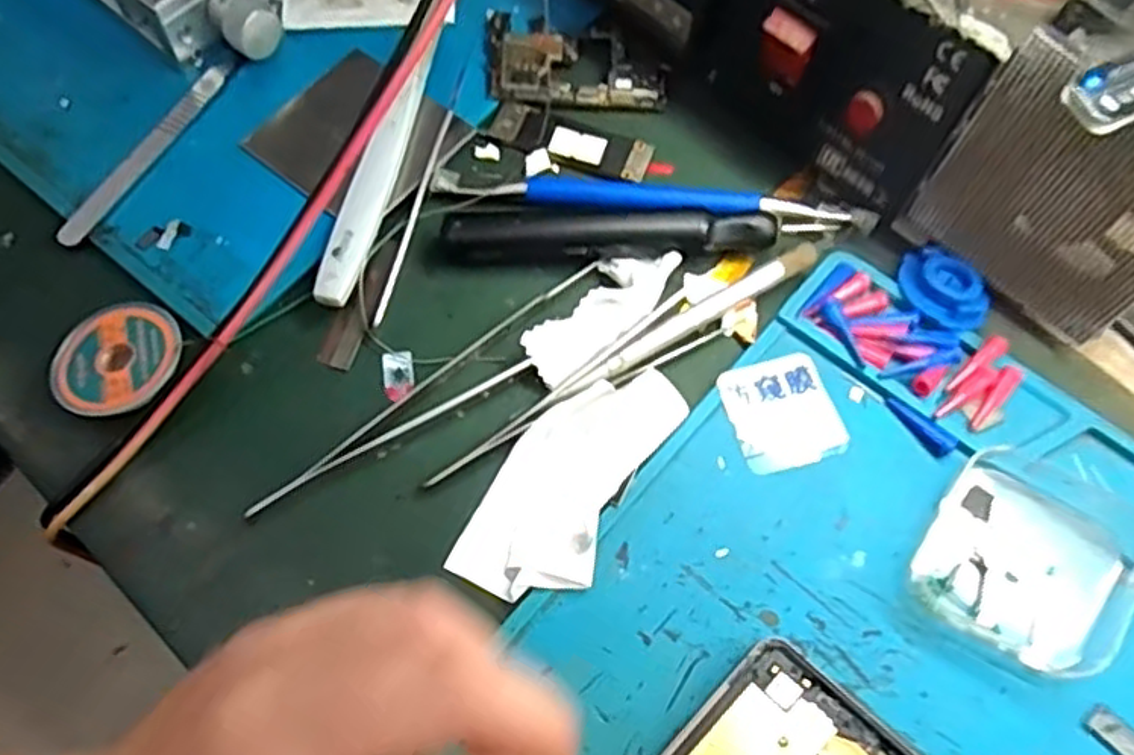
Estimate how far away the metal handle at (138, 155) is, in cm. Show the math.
Edges: (226, 66), (60, 246)
True size ≈ 9.5 cm
Apparent size = √((226 − 60)² + (246 − 66)²) = 245 px
Focal length ≈ 840 px
Distance from the camera = focal length × true size / apparent size = 840 × 9.5 / 245 = 32.6 cm
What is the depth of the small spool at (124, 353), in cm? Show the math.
Edges: (50, 359), (181, 358)
True size ≈ 4.5 cm
Apparent size = √((181 − 50)² + (359 − 358)²) = 131 px
Distance from the camera = focal length × true size / apparent size = 840 × 4.5 / 131 = 28.9 cm
